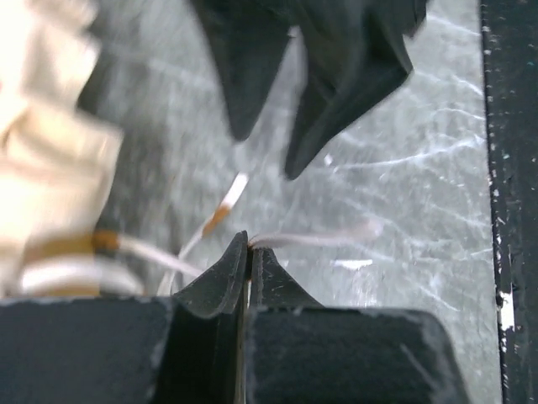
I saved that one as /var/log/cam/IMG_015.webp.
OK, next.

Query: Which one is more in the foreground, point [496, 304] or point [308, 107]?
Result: point [308, 107]
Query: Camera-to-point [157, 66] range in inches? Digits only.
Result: 11.3
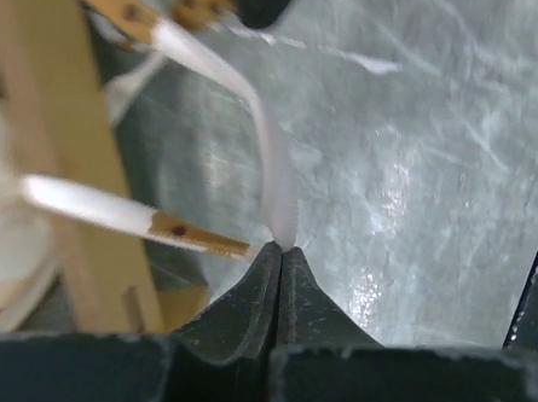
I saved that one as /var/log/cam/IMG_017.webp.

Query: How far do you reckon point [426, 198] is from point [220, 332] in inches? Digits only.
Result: 7.7
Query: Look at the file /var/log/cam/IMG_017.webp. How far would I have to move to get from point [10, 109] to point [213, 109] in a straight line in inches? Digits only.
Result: 4.3
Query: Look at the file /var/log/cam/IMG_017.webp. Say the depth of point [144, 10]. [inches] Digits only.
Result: 5.4
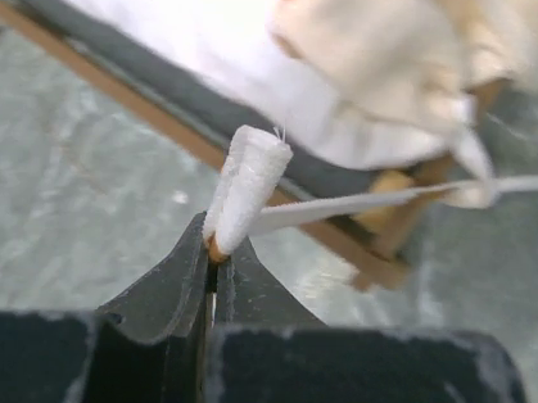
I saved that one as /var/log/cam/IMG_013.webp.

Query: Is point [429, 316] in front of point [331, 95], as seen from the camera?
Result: no
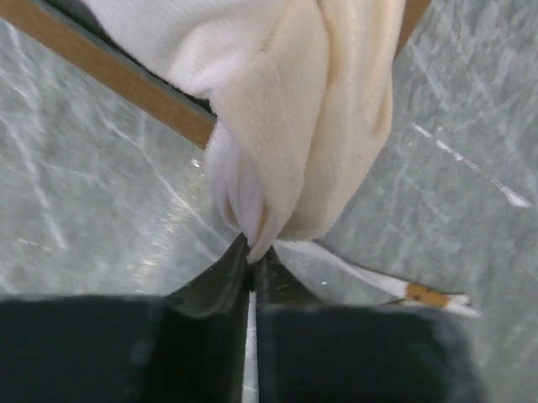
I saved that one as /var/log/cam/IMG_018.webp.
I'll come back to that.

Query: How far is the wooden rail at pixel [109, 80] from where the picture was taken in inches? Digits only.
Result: 4.0
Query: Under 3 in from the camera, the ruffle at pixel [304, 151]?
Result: no
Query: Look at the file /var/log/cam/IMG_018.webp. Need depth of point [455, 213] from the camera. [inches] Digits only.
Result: 9.1
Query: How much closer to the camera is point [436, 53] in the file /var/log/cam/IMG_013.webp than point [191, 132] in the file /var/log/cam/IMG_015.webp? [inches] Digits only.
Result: 3.4
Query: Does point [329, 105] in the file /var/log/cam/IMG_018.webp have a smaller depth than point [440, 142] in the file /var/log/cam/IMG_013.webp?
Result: yes
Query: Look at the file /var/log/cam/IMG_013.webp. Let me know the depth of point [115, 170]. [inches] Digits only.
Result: 15.1
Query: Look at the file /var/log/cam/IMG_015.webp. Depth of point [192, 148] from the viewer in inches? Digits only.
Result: 11.0
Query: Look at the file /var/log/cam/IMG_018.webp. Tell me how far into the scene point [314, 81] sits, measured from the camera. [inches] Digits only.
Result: 3.6
